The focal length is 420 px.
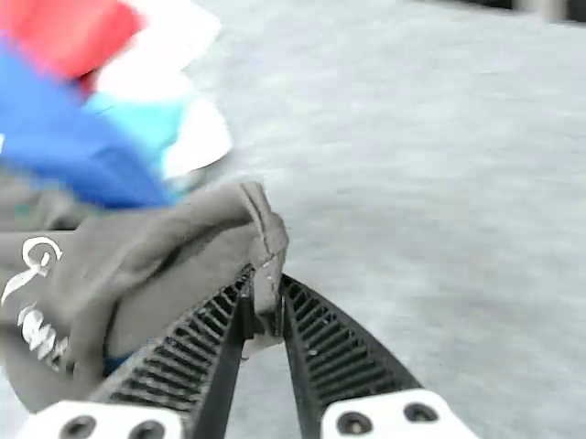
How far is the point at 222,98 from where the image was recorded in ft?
1.382

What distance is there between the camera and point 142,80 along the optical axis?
41.5 centimetres

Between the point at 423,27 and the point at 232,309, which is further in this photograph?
the point at 423,27

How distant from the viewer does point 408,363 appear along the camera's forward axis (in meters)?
0.336

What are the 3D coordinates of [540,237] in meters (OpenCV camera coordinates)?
(0.227, 0.020, 0.368)

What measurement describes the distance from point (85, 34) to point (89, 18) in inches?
0.73

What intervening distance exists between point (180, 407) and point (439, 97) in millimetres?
410

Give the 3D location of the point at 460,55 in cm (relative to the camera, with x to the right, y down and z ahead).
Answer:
(18.3, -16.3, 43.1)

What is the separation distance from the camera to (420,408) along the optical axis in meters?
0.075

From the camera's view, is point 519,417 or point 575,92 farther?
point 575,92

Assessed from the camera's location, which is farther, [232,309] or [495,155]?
[495,155]

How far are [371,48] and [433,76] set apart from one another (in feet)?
0.228

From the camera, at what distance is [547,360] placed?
333 millimetres

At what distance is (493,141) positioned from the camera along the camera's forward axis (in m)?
0.399

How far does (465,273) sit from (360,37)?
0.856 ft

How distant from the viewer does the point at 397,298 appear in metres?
0.350

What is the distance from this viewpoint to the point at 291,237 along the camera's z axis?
37.0 centimetres
